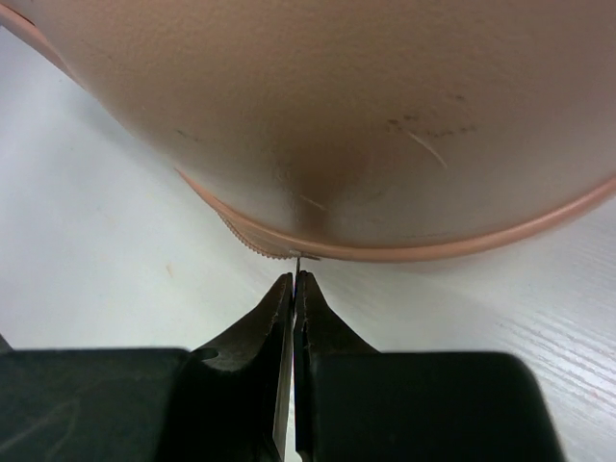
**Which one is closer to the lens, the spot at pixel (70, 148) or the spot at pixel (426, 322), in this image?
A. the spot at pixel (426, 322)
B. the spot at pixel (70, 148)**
A. the spot at pixel (426, 322)

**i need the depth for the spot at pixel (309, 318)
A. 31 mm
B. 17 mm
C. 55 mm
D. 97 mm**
D. 97 mm

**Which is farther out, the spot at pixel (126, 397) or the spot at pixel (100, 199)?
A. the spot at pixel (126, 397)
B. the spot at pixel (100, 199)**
B. the spot at pixel (100, 199)

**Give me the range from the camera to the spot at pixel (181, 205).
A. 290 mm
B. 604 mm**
A. 290 mm

